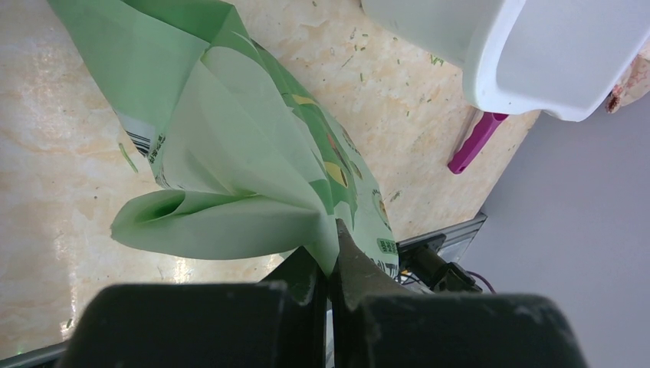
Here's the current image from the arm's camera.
- Need depth of point 405,17 from the camera. Use cm.
- 23.3 cm
- From this vantage point, how far off is point 48,121, in cm?
- 19.6 cm
- Estimate depth: point 316,207. Use cm.
- 9.9 cm
- distance from point 581,292 to point 405,17, in cm?
- 81.5 cm
- What is the depth value of point 389,97, in cm?
- 37.6 cm
- Distance between point 494,274 and point 316,207 please
Use cm.
- 93.9 cm
